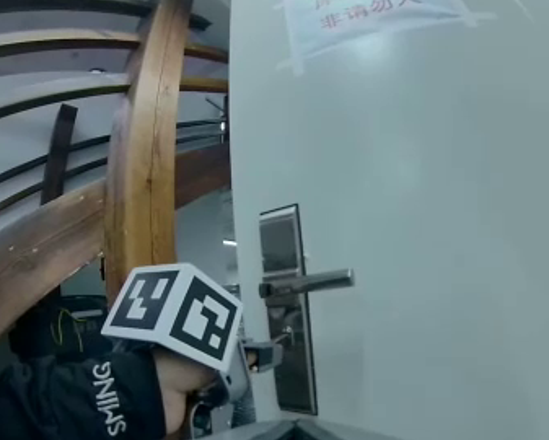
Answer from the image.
Query: Find a horizontal lever handle. Give the pixel, then the depth in cm.
Result: (320, 282), 26.7 cm
Query: So how far is the point at (150, 341) from the tall brushed-metal lock plate near (297, 367)?
Result: Best guess: 25.4 cm.
Query: Does the photo show a white door? (yes/no)
Result: yes
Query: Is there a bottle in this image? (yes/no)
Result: no
Query: How far away from the viewer does the point at (409, 113) sit?
Result: Estimated at 32.0 cm.
